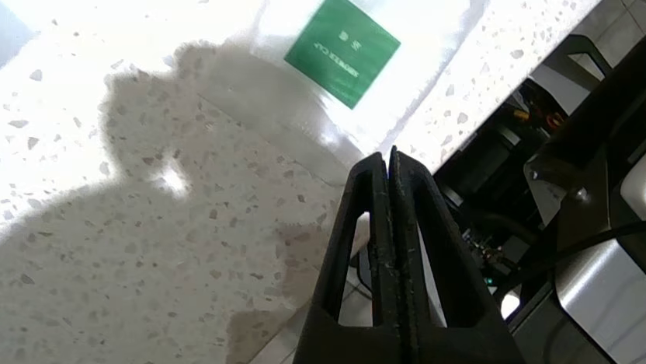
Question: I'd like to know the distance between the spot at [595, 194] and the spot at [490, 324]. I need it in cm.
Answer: 28.1 centimetres.

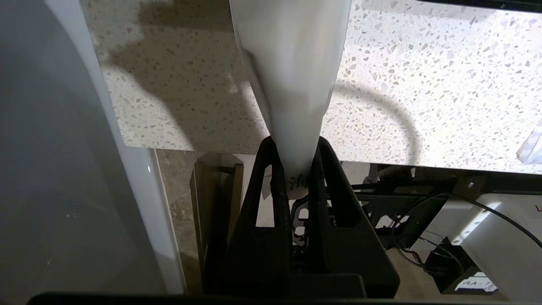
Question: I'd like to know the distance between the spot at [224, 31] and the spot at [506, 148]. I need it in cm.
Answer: 28.3 centimetres.

